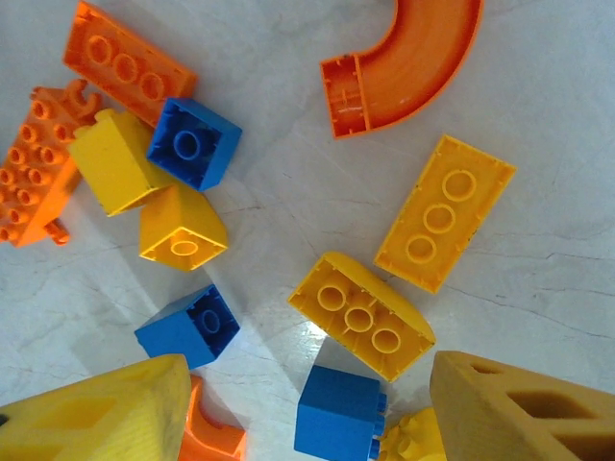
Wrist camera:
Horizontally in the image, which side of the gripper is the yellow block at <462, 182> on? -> Right
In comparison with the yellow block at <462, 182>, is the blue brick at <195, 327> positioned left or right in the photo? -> Left
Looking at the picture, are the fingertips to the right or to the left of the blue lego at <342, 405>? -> Left
